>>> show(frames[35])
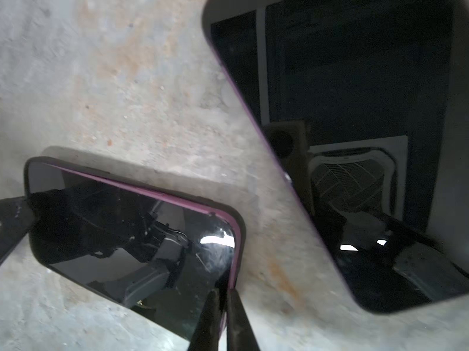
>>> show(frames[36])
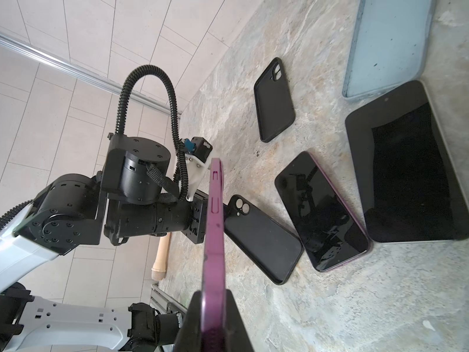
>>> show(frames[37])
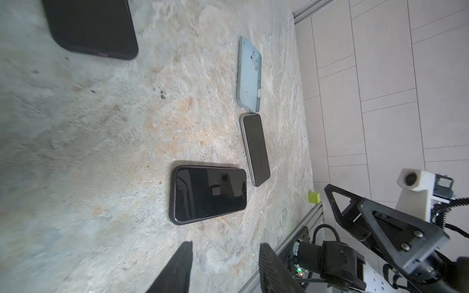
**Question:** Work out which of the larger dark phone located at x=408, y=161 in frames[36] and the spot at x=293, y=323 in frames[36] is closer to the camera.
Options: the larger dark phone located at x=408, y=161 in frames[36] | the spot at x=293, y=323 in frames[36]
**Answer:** the larger dark phone located at x=408, y=161 in frames[36]

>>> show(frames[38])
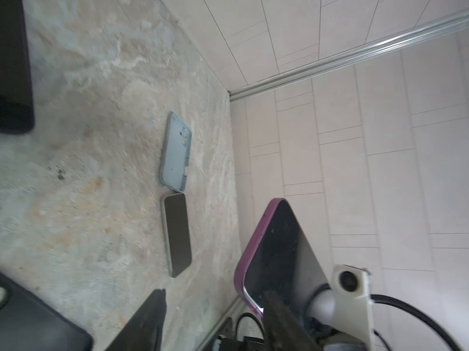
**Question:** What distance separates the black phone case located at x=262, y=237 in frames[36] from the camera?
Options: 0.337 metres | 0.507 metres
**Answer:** 0.337 metres

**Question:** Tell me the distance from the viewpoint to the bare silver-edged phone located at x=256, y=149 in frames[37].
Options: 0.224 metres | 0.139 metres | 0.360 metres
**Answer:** 0.360 metres

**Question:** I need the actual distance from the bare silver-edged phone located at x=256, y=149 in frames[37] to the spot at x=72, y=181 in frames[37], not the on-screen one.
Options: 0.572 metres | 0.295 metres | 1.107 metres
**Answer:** 0.295 metres

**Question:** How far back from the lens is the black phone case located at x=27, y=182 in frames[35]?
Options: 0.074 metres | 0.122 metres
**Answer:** 0.122 metres

